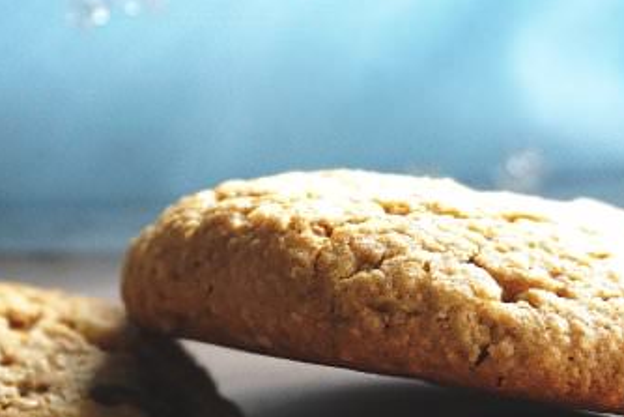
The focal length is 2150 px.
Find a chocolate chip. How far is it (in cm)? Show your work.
Position in the image: (146, 402)
Edges: (92, 388), (189, 416)
Size in pixels = √((189 - 92)² + (416 - 388)²) = 101 px
Real size ≈ 1.2 cm
Depth = focal length × real size / size in pixels = 2150 × 1.2 / 101 = 25.5 cm
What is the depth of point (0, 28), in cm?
30.9
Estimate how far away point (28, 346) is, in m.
0.25
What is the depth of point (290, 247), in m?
0.21
